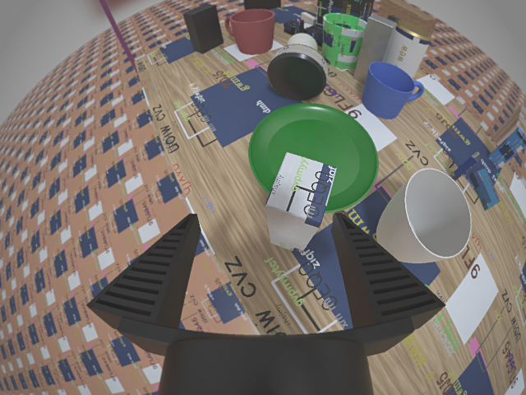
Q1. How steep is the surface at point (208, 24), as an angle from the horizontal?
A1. 90 degrees

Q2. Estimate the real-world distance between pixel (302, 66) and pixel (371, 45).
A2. 13.5 cm

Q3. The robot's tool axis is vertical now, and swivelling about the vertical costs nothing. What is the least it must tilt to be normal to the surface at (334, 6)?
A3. 90 degrees

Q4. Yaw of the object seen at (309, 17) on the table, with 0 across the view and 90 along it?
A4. 67 degrees

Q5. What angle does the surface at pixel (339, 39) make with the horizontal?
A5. 85 degrees

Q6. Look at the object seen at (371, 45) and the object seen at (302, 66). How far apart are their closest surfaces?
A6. 8.3 cm

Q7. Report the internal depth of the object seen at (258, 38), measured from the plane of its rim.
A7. 7.1 cm

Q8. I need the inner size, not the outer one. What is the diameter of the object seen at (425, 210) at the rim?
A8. 7.9 cm

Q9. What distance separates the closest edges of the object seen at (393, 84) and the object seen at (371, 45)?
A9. 0.4 cm

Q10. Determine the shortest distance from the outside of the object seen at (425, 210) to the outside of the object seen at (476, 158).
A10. 10.0 cm

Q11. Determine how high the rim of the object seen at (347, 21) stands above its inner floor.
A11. 8.1 cm

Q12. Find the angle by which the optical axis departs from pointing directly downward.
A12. 23 degrees

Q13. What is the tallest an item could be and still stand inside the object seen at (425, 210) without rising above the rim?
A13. 8.4 cm

